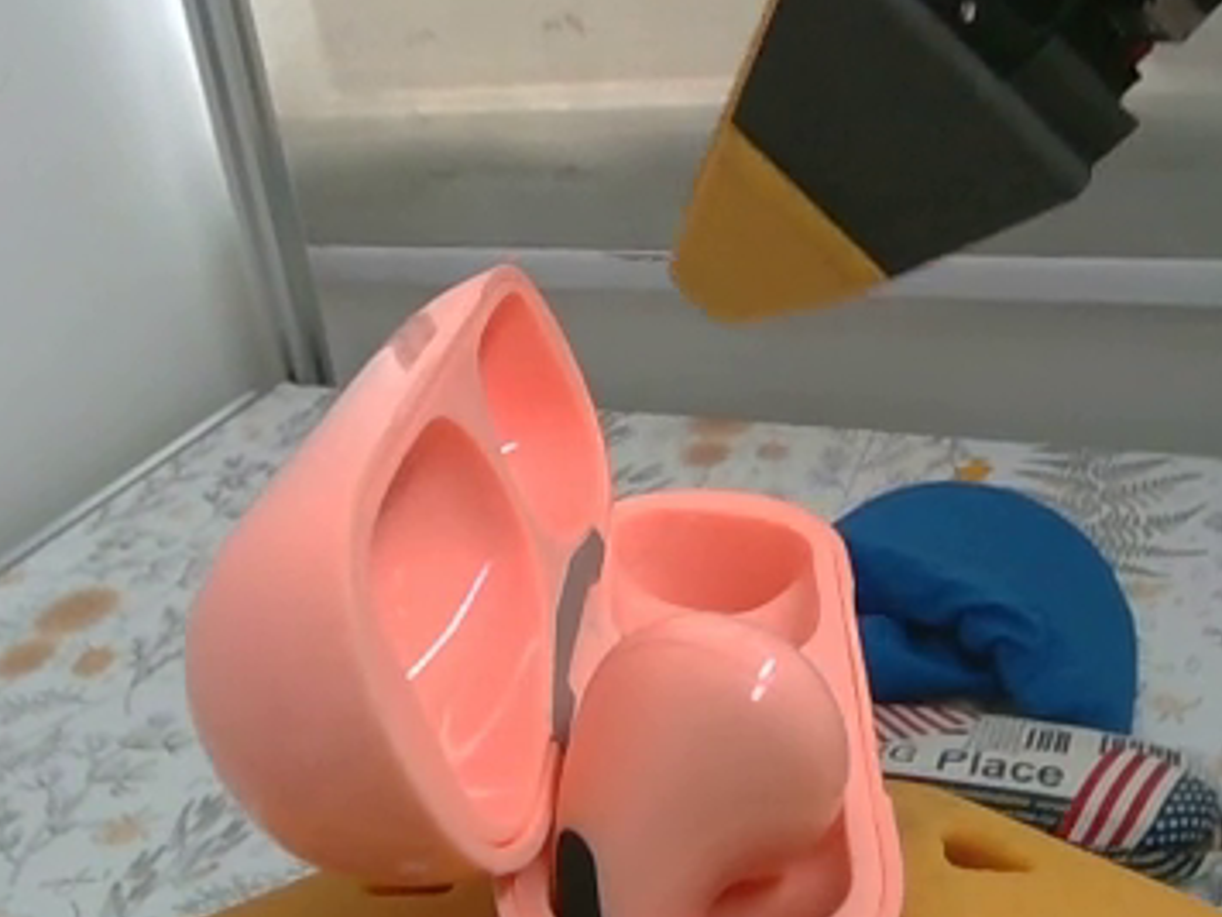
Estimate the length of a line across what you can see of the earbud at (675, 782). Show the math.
Real span ≈ 1.5 cm
Opposite edges: (563, 760), (839, 816)
Span in the image = √((839 − 563)² + (816 − 760)²) = 282 px
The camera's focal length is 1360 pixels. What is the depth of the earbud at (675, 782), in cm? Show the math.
Distance from the camera = focal length × real span ÷ span in the image = 1360 × 1.5 ÷ 282 = 7.2 cm
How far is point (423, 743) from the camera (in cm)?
6.2
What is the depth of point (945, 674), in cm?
51.0
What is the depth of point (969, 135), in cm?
20.8
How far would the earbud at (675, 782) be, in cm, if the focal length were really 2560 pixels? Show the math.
Distance from the camera = focal length × real span ÷ span in the image = 2560 × 1.5 ÷ 282 = 13.6 cm
